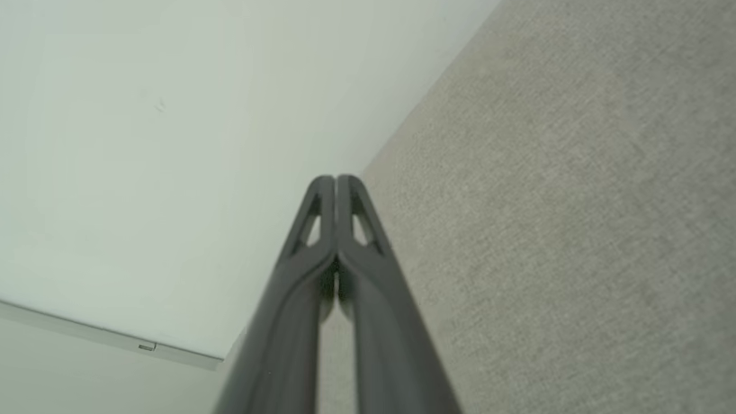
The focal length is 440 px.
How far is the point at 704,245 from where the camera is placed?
0.167m

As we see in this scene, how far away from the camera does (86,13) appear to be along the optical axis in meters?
0.525

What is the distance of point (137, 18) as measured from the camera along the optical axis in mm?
533

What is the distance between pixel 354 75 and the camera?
1.970ft

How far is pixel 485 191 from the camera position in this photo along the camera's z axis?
280mm

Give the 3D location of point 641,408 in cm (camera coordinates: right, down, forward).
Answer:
(9.7, 7.1, 16.9)

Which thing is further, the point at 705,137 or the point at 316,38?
the point at 316,38

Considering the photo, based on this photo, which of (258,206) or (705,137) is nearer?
(705,137)

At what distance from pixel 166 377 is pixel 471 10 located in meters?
1.018

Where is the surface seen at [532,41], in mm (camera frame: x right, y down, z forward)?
(112, -113, 300)

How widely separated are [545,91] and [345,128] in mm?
419

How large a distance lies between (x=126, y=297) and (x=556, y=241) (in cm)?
93.7

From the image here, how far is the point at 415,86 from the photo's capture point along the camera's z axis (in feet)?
2.027

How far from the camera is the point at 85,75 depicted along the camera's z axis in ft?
1.903

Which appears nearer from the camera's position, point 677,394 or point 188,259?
point 677,394

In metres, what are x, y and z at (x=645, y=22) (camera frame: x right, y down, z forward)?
(0.139, -0.093, 0.221)

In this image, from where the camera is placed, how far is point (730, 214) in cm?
16.3

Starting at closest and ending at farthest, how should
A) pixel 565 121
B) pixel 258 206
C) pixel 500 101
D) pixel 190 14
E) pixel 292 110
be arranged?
pixel 565 121 < pixel 500 101 < pixel 190 14 < pixel 292 110 < pixel 258 206

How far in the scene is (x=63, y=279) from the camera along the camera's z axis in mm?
869

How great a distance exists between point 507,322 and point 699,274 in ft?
0.285

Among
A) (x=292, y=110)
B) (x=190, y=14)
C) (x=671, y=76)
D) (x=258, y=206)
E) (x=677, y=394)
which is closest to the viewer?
(x=677, y=394)

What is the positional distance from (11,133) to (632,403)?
32.60 inches
